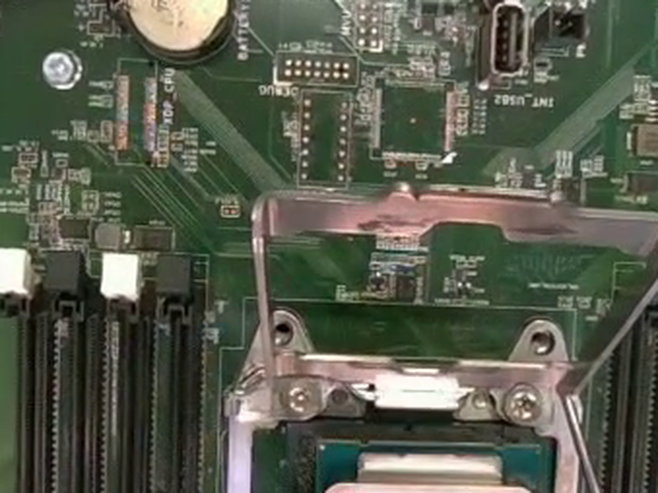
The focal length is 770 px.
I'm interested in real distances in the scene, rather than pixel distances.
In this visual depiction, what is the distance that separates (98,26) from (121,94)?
0.048 feet

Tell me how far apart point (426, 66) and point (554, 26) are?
2.8cm

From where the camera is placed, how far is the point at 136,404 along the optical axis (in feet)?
0.54

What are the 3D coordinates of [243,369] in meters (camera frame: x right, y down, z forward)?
(-0.018, 0.026, 0.164)

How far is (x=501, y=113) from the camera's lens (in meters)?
0.16

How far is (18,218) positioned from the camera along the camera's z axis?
0.538 ft

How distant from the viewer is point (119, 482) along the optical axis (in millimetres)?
165

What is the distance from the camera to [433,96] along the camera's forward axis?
163mm

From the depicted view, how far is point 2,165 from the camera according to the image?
16.3 centimetres

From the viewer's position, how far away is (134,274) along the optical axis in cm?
14.7

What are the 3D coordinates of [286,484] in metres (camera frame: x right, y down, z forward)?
(-0.009, 0.050, 0.163)

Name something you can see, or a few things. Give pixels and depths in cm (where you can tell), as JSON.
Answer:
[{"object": "green motherboard", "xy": [404, 33], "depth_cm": 16.2}, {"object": "metal load plate", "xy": [462, 212]}]

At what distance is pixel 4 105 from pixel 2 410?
0.208 feet

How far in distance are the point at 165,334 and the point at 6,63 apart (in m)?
0.07

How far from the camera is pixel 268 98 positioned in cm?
16.3
